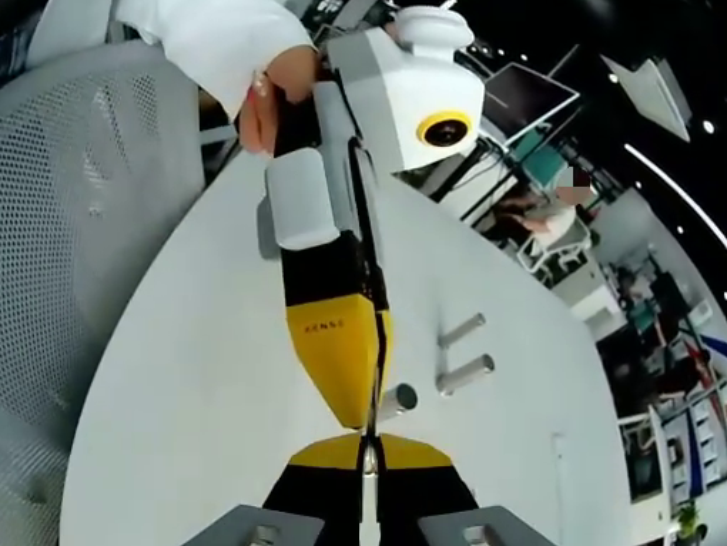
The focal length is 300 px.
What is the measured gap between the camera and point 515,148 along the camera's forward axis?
1.663m

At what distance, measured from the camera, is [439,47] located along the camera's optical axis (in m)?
0.115

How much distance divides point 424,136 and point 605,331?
415.9 cm

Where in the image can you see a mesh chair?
[23, 238]

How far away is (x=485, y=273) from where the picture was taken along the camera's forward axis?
1.766 ft

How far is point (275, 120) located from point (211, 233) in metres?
0.163

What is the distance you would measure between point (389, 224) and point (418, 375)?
0.752ft

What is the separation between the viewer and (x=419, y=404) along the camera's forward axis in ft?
0.882

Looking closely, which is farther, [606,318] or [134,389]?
[606,318]

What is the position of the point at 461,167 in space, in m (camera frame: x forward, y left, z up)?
(0.847, -0.293, 0.322)

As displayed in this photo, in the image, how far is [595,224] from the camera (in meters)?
3.898

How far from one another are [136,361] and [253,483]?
0.374 feet

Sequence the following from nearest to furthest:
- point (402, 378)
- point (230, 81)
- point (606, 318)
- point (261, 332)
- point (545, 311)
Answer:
point (230, 81) → point (261, 332) → point (402, 378) → point (545, 311) → point (606, 318)

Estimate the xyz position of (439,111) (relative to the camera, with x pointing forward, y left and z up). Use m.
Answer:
(0.120, -0.034, 0.073)

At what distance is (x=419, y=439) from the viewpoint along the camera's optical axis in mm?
243

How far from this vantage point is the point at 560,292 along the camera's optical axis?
3019 millimetres

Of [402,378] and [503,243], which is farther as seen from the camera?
[503,243]

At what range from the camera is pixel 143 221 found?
8.54 inches
